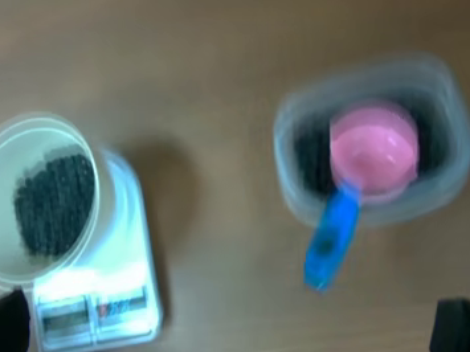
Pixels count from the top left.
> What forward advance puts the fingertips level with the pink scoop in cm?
29.2 centimeters from the fingertips.
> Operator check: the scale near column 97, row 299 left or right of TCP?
The scale? left.
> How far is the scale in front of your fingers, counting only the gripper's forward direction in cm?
29.4 centimeters.
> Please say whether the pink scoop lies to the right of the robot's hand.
Yes.
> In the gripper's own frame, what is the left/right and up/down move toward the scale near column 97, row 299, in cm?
It's 15.8 centimeters to the left and 26.6 centimeters down in the gripper's frame.
